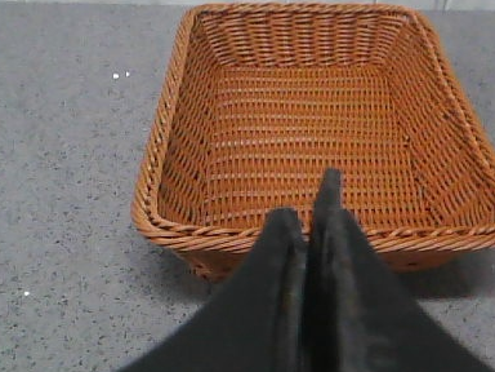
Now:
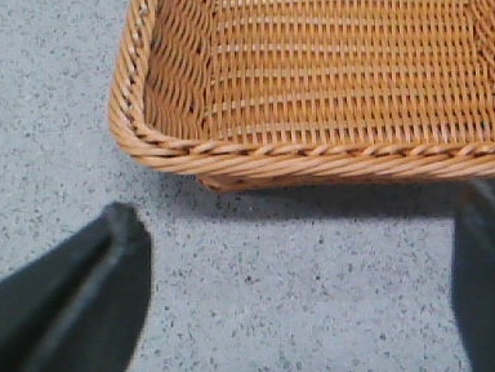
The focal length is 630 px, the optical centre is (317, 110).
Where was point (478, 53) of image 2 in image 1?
[415, 179]
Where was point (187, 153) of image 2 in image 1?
[189, 234]
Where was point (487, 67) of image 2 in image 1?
[422, 189]
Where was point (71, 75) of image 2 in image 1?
[93, 198]
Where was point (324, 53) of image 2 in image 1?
[294, 179]
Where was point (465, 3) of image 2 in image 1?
[405, 144]
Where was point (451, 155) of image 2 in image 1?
[384, 236]
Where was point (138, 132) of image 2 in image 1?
[153, 221]
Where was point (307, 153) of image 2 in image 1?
hidden
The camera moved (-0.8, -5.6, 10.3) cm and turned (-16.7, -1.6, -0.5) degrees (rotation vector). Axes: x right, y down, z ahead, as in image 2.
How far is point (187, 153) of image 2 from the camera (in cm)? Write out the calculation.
In image 1: (189, 234)
Lens distortion: small
Corrected for the turn = (189, 234) rotated by (16.7, 1.6, 0.5) degrees = (209, 47)
Shift in y = 47 - 153 = -106 px
Pixels from centre = 47 - 110 = -63 px
Depth = (focal length * move down - pixels from centre * move ahead) / shift = (630 * (-5.6) - (-63) * 10.3) / (-106) = (-3528 - (-648.9)) / (-106) = -2879.1 / (-106) = 27.2 cm
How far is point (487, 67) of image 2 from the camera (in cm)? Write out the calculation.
In image 1: (422, 189)
Lens distortion: small
Corrected for the turn = (422, 189) rotated by (16.7, 1.6, 0.5) degrees = (441, 5)
Shift in y = 5 - 67 = -62 px
Pixels from centre = 5 - 110 = -105 px
Depth = (focal length * move down - pixels from centre * move ahead) / shift = (630 * (-5.6) - (-105) * 10.3) / (-62) = (-3528 - (-1081.5)) / (-62) = -2446.5 / (-62) = 39.5 cm
